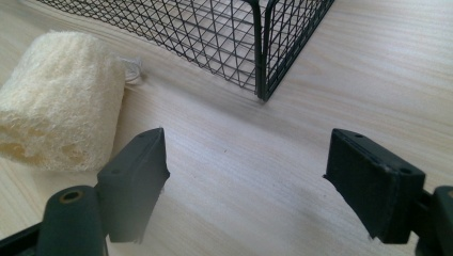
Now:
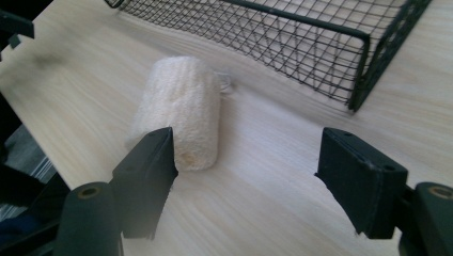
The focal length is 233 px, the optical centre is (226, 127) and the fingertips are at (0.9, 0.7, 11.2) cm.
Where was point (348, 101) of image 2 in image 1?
[256, 89]
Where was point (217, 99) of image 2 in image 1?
[118, 87]
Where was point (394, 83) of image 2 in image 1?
[301, 74]
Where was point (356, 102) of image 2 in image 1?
[263, 90]
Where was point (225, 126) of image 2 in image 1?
[128, 119]
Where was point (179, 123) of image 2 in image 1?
[55, 104]
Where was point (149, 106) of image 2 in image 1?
[14, 82]
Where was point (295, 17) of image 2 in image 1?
out of view
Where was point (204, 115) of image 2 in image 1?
[95, 100]
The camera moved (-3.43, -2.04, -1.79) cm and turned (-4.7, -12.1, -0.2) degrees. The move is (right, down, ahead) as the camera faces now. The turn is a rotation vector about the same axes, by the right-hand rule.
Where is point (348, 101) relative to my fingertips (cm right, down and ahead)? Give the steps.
Match in image 1: (256, 89)
Lens distortion: small
With the camera's turn undone = (256, 89) rotated by (4.7, 12.1, 0.2) degrees = (309, 67)
Shift in x = 309 - 348 = -39 px
Pixels from centre = 309 - 226 = 83 px
Depth = (focal length * move right - pixels from centre * move ahead) / shift = (233 * (-3.43) - 83 * (-1.79)) / (-39) = (-799.19 - (-148.57)) / (-39) = -650.62 / (-39) = 16.7 cm
Right of the camera ~ 8.9 cm
Down from the camera ~ -1.9 cm
Offset = (right, down, depth) - fingertips = (8.9, -1.9, 16.7) - (0.9, 0.7, 11.2) = (8.0, -2.6, 5.5) cm
Between the fingers? no
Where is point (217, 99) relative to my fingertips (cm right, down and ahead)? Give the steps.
Match in image 1: (118, 87)
Lens distortion: small
With the camera's turn undone = (118, 87) rotated by (4.7, 12.1, 0.2) degrees = (172, 70)
Shift in x = 172 - 217 = -45 px
Pixels from centre = 172 - 226 = -54 px
Depth = (focal length * move right - pixels from centre * move ahead) / shift = (233 * (-3.43) - (-54) * (-1.79)) / (-45) = (-799.19 - 96.66) / (-45) = -895.85 / (-45) = 19.9 cm
Right of the camera = (x - centre x) * depth / focal length = (217 - 226) * 19.9 / 233 = -0.8 cm
Down from the camera = (y - centre y) * depth / focal length = (99 - 127) * 19.9 / 233 = -2.4 cm
Offset = (right, down, depth) - fingertips = (-0.8, -2.4, 19.9) - (0.9, 0.7, 11.2) = (-1.7, -3.1, 8.7) cm
Between the fingers? no
